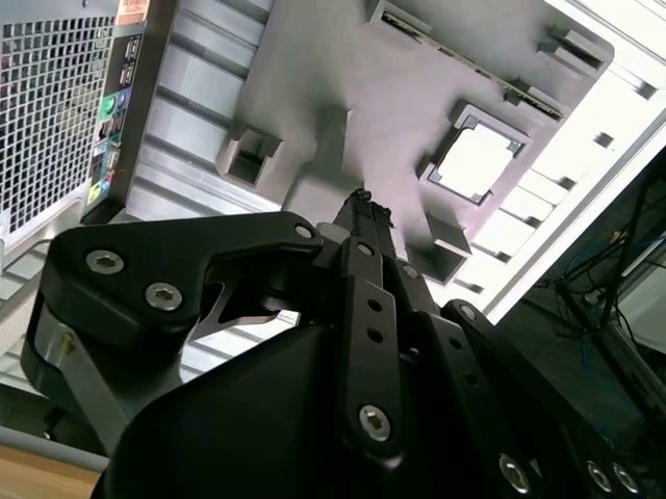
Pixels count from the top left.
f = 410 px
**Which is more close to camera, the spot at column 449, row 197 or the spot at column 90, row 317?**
spot at column 90, row 317

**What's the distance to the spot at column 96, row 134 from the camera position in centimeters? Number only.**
26

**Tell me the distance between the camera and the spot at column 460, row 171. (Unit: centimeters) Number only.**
30

